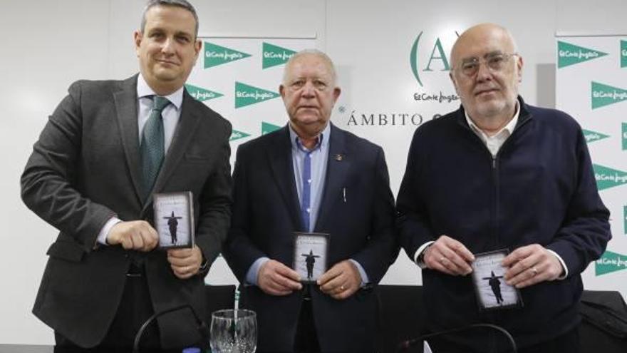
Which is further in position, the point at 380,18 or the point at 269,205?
the point at 380,18

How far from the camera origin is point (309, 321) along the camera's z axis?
2166mm

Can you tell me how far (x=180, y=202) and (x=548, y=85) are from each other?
9.86ft

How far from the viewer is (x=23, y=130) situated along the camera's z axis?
3.95 m

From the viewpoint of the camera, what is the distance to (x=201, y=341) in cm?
178

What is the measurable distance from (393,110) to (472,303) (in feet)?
7.09

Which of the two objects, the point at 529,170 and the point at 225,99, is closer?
the point at 529,170

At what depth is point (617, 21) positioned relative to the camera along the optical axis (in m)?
3.68

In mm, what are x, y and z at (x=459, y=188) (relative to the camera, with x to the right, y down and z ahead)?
(526, 44, 1903)

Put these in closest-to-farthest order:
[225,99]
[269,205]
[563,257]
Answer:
[563,257]
[269,205]
[225,99]

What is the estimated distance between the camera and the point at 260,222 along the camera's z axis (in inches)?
87.9

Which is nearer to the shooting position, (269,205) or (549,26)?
(269,205)

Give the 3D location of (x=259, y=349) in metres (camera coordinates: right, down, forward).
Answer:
(-0.21, 0.66, 2.02)

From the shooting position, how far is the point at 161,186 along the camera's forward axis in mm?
1792

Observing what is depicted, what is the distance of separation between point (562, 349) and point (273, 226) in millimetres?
1156

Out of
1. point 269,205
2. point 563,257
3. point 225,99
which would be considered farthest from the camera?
point 225,99

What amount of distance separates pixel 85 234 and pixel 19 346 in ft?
1.29

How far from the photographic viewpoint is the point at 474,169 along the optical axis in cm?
190

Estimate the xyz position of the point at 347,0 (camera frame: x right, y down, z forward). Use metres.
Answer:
(0.25, -1.28, 3.82)

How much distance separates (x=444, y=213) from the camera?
1.92m

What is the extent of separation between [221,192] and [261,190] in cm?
23

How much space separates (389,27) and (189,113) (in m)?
2.26

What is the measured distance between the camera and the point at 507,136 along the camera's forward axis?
6.33 feet
